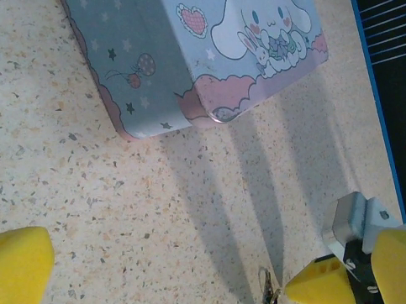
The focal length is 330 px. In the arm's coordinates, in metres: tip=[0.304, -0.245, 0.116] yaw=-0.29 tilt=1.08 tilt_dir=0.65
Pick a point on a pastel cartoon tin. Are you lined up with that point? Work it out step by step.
Pastel cartoon tin: at (190, 17)
Spot straight below the gripper: (55, 239)
Error right in the picture ~ 0.014 m
Error up in the picture ~ 0.098 m
Picture right, in the arm's axes = (cos(yaw), sin(yaw)) = (cos(-0.29), sin(-0.29)) = (0.958, -0.286)
Picture up, in the arm's axes = (-sin(yaw), cos(yaw)) = (0.286, 0.958)
Move = error right * picture right + error up * picture up = 0.014 * (0.958, -0.286) + 0.098 * (0.286, 0.958) = (0.041, 0.090) m
Goal = tip + move = (0.304, -0.245) + (0.041, 0.090) = (0.345, -0.155) m
Distance to move = sqrt(0.041**2 + 0.090**2) = 0.099 m
Lined up (within 0.02 m)? 0.099 >= 0.02, so no
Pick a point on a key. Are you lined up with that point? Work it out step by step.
Key: at (271, 294)
Spot straight below the gripper: (55, 239)
Error right in the picture ~ 0.189 m
Error up in the picture ~ -0.045 m
Picture right, in the arm's axes = (cos(yaw), sin(yaw)) = (cos(-0.29), sin(-0.29)) = (0.958, -0.286)
Picture up, in the arm's axes = (-sin(yaw), cos(yaw)) = (0.286, 0.958)
Move = error right * picture right + error up * picture up = 0.189 * (0.958, -0.286) + (-0.045) * (0.286, 0.958) = (0.168, -0.097) m
Goal = tip + move = (0.304, -0.245) + (0.168, -0.097) = (0.472, -0.342) m
Distance to move = sqrt(0.168**2 + (-0.097)**2) = 0.194 m
Lined up (within 0.02 m)? 0.194 >= 0.02, so no
